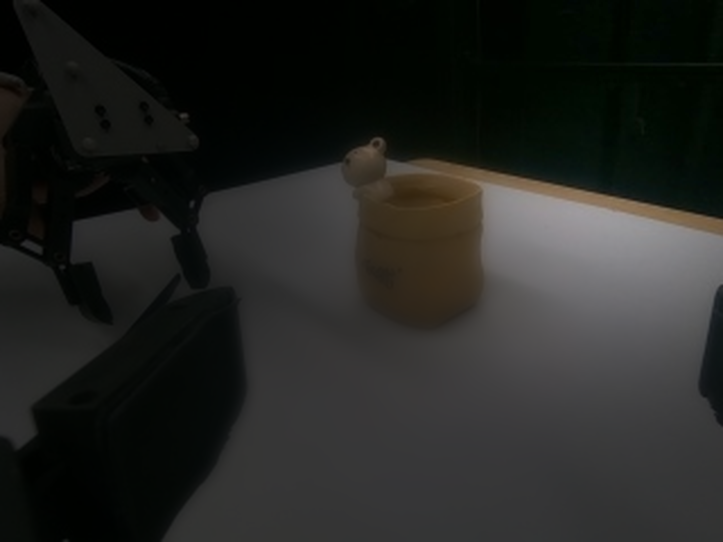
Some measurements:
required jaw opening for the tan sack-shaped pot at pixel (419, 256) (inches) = 3.1
